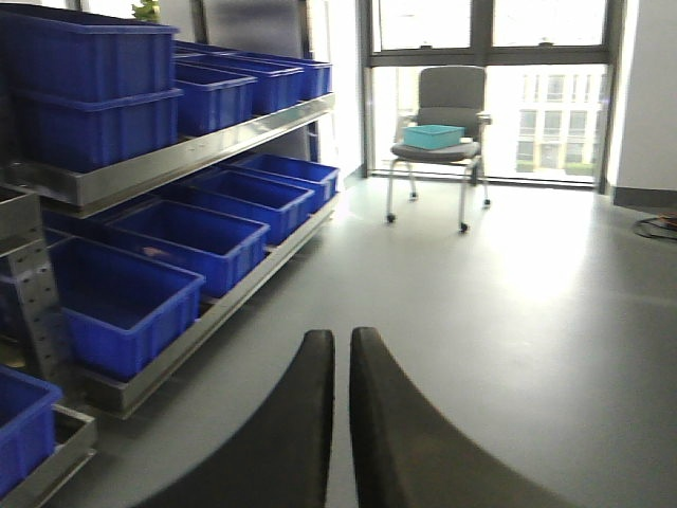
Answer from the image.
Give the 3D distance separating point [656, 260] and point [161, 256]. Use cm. approximately 220.8 centimeters
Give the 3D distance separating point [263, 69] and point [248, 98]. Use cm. approximately 37.3 centimeters
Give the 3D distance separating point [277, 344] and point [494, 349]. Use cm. approximately 75.0 centimeters
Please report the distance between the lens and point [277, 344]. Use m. approximately 1.806 meters
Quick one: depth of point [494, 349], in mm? approximately 1819 millimeters
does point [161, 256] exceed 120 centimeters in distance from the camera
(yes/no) yes
